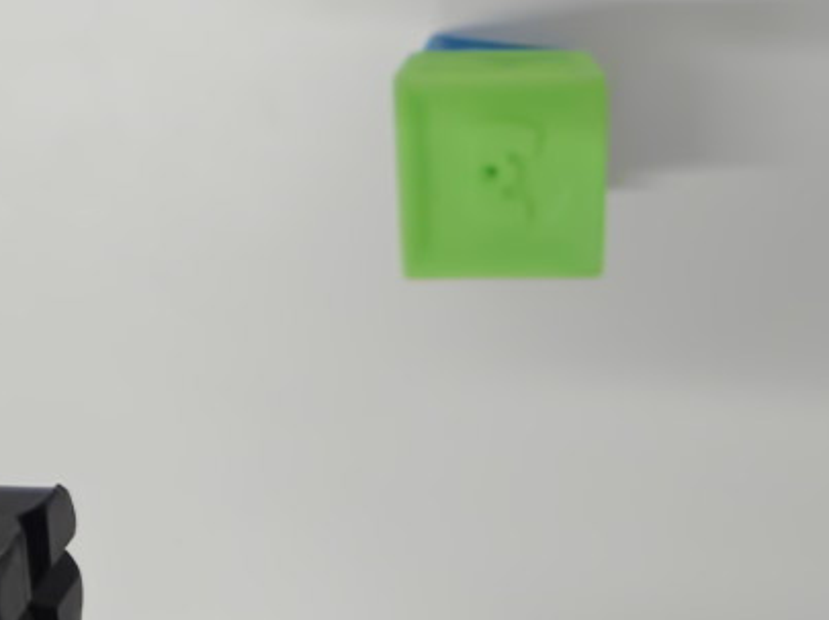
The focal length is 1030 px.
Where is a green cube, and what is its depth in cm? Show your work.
Pixel: (500, 129)
Edge pixels: (400, 163), (604, 163)
Apparent span = 604 − 400 = 204 px
Real span ≈ 5.3 cm
Depth = focal length × real span ÷ apparent span = 1030 × 5.3 ÷ 204 = 26.8 cm
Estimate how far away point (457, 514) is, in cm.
41.8
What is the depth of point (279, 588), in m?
0.428
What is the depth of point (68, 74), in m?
0.368
